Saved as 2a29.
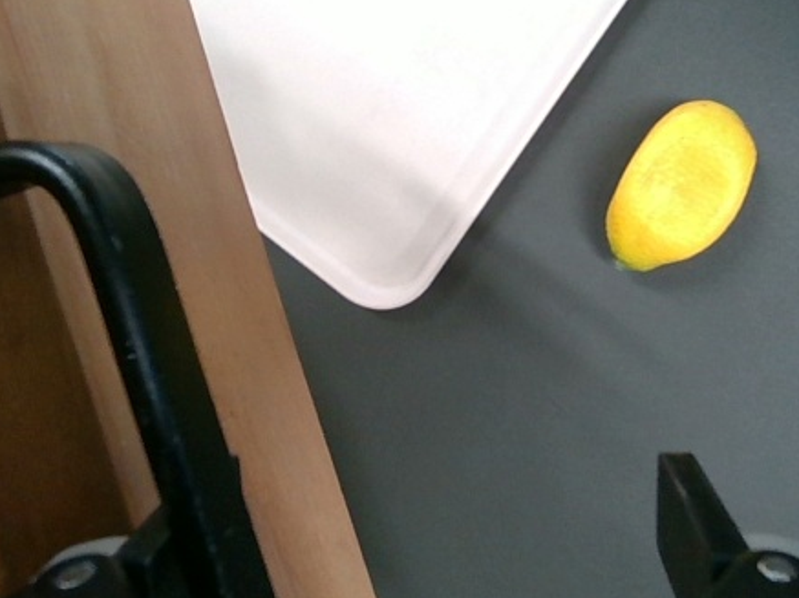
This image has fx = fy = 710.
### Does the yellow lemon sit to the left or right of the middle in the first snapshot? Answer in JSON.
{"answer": "right"}

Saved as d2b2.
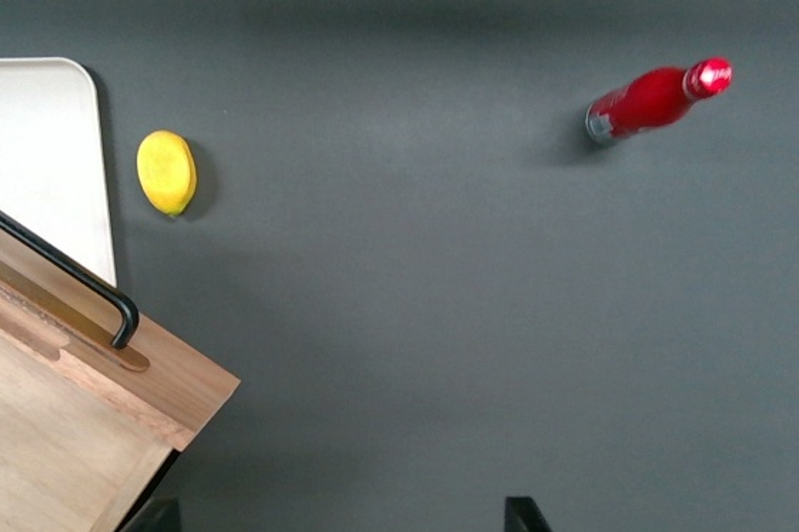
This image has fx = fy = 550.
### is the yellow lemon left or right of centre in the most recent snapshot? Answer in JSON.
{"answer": "left"}

